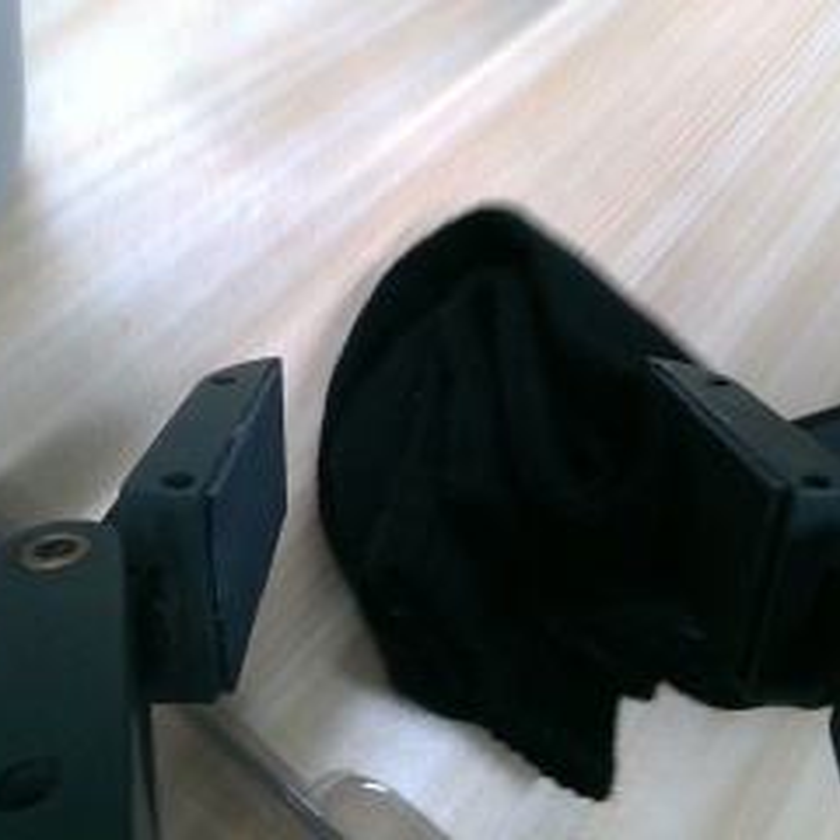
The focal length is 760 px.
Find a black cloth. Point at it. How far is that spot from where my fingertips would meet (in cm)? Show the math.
Where the fingertips would meet: at (477, 470), depth ≈ 11.4 cm
Black cloth: at (491, 435), depth ≈ 12.4 cm
Forward = object depth − fingertip depth = 12.4 − 11.4 = 1.0 cm
Right of the fingertips ≈ 0.3 cm
Down from the fingertips ≈ -0.5 cm
Straight-line distance = √(forward² + right² + down²) = √(1.0² + 0.3² + (-0.5)²) = 1.2 cm
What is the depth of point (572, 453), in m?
0.118
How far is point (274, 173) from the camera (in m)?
0.150
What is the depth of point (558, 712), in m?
0.132
